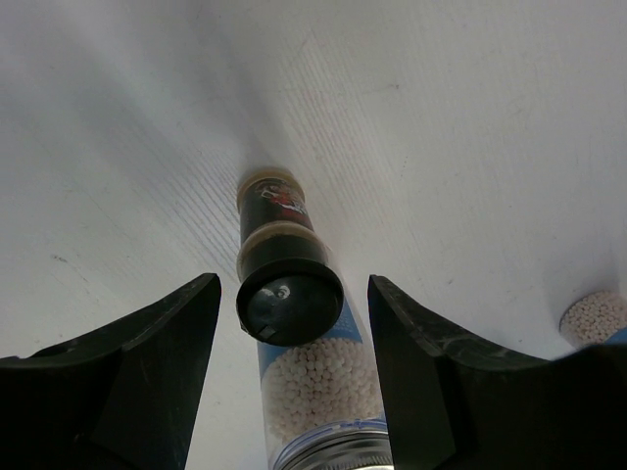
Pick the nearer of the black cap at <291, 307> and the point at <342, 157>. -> Between the black cap at <291, 307> and the point at <342, 157>, the lens is nearest to the black cap at <291, 307>.
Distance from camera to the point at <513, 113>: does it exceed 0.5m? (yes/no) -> No.
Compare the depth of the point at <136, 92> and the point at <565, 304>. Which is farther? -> From the camera's viewpoint, the farther of the point at <136, 92> and the point at <565, 304> is the point at <565, 304>.
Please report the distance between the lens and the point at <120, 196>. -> The point at <120, 196> appears at a camera distance of 0.218m.
